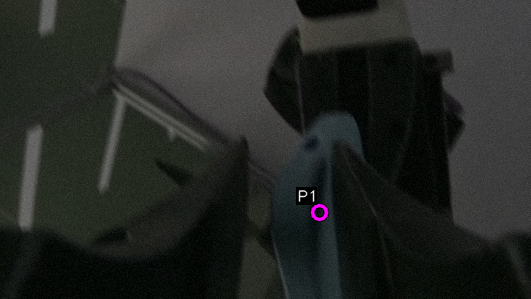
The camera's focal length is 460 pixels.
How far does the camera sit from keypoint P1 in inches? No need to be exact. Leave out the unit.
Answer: 6
